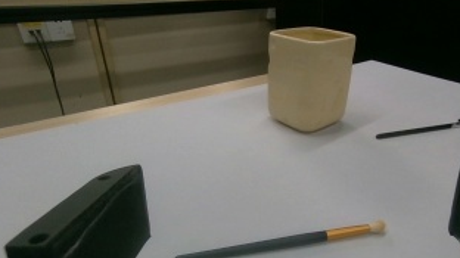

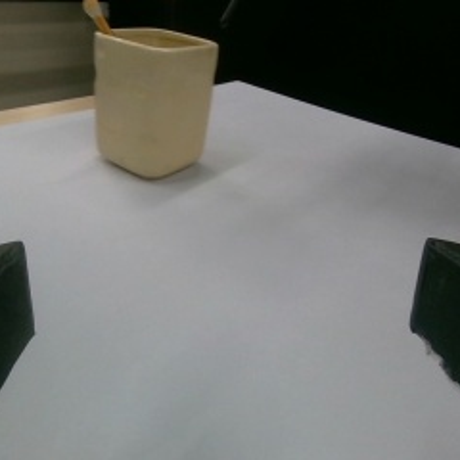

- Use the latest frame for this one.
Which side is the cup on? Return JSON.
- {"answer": "left"}
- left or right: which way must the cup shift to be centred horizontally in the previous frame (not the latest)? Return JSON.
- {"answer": "left"}
